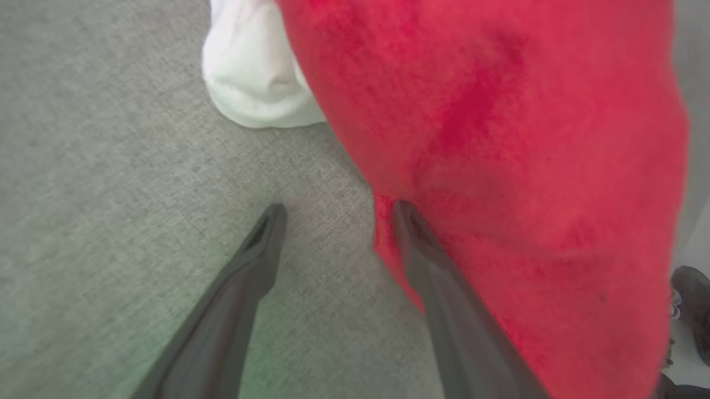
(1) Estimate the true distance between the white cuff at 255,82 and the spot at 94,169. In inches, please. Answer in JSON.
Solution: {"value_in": 2.5}
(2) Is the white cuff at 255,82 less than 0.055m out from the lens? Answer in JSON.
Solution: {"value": false}
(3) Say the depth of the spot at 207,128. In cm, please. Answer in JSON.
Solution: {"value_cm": 9.7}
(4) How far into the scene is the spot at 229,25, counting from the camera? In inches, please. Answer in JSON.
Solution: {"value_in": 3.1}
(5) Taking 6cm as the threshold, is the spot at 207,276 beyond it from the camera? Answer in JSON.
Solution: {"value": true}
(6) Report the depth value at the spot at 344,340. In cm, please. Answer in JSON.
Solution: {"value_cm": 9.7}
